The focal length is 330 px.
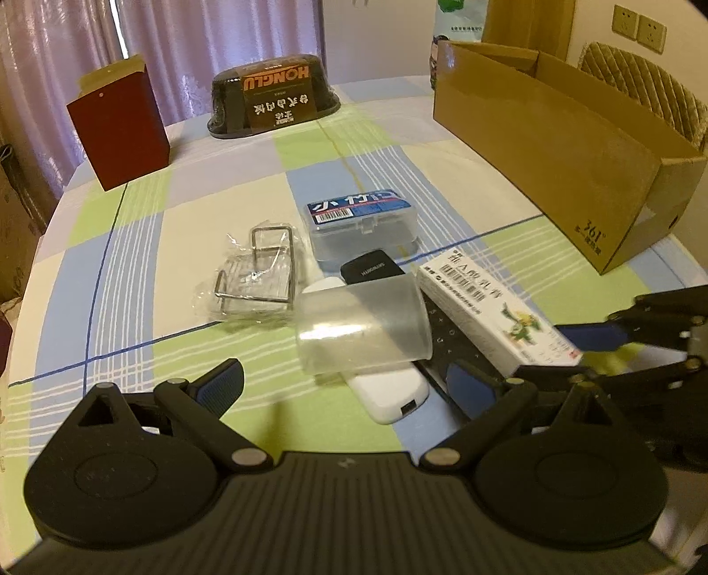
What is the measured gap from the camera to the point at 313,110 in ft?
1.420

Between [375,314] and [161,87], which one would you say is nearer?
[375,314]

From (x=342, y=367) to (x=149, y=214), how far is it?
28.7 centimetres

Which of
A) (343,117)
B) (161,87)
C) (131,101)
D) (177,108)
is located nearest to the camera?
(131,101)

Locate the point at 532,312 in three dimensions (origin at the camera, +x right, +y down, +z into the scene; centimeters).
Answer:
(12.0, 1.9, 18.8)

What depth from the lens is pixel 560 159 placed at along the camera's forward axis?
247 mm

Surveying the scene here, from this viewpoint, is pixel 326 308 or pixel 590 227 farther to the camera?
pixel 590 227

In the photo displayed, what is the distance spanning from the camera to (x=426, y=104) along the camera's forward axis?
0.480 metres

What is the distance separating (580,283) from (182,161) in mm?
480

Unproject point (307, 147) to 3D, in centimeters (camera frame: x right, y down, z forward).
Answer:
(-4.8, -16.8, 38.6)

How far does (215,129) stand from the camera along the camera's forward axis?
416 millimetres

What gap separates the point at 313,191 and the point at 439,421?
0.802ft

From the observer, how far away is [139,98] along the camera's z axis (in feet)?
0.970

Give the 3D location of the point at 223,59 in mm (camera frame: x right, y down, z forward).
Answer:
(-498, -902, 1050)

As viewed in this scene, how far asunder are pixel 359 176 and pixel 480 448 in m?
0.314

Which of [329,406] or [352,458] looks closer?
[352,458]

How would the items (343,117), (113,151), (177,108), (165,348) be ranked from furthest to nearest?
(177,108) > (343,117) > (113,151) > (165,348)

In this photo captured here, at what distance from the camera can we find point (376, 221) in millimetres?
238

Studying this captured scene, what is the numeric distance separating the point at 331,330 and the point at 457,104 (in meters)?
0.357

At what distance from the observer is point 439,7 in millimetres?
401

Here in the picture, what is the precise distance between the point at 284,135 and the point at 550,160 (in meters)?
0.329

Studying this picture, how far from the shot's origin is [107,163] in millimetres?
332

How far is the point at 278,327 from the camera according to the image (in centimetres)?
22.6
